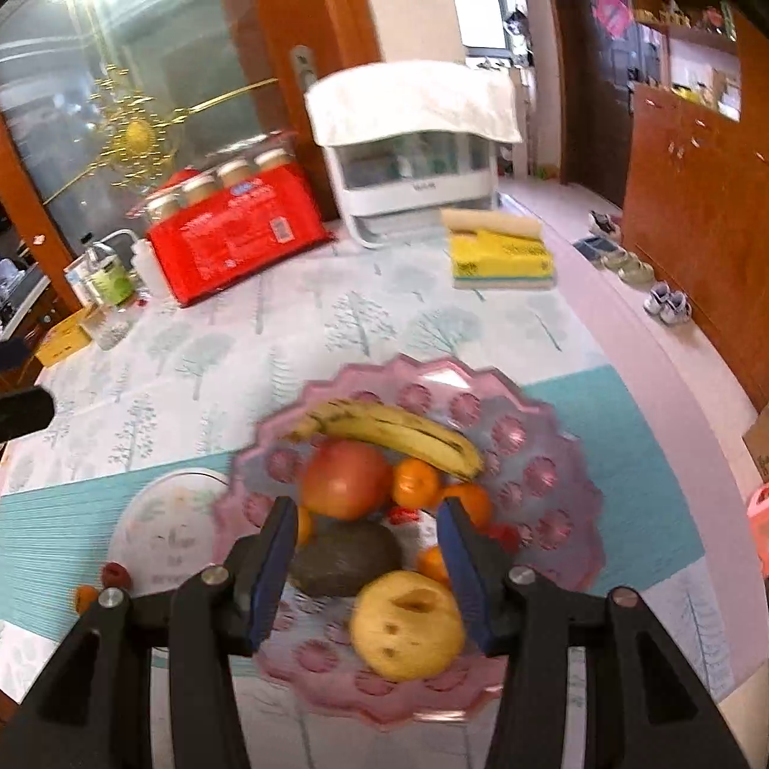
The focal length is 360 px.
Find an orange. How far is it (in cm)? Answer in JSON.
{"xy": [416, 483], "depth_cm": 26.9}
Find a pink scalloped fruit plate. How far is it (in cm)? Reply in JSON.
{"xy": [536, 480], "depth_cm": 24.7}
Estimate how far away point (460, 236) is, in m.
0.44
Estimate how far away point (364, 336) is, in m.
0.43
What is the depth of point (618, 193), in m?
1.92
